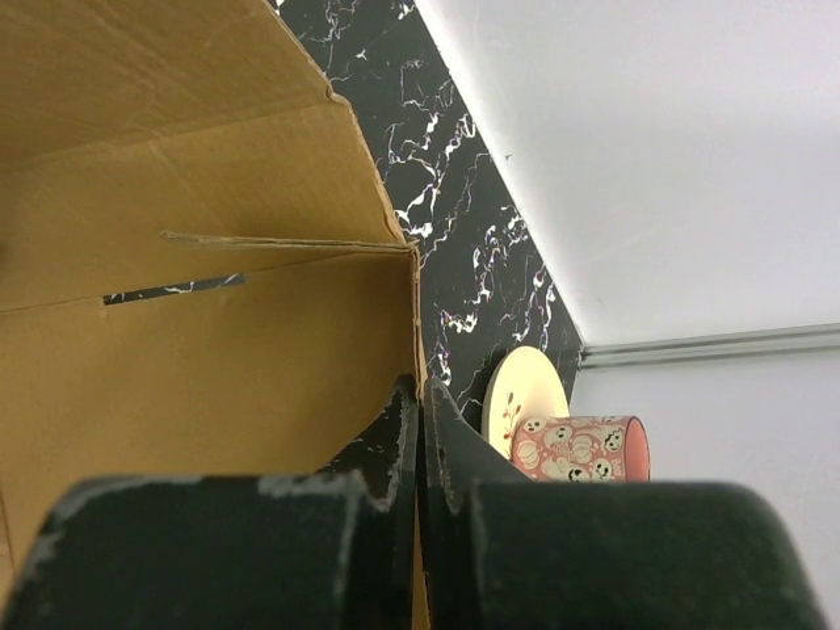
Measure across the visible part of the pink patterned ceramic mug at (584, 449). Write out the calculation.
True size ≈ 13.5 cm
Edge pixels: (512, 449), (647, 449)
Size in pixels = 647 − 512 = 135 px
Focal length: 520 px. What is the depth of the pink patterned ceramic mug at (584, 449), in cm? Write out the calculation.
Distance from the camera = focal length × true size ÷ size in pixels = 520 × 13.5 ÷ 135 = 52.0 cm
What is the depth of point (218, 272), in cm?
18.5
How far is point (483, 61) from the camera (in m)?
0.57
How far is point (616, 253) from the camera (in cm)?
69.3
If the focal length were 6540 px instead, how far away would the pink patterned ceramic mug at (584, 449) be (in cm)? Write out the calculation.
Distance from the camera = focal length × true size ÷ size in pixels = 6540 × 13.5 ÷ 135 = 654.0 cm
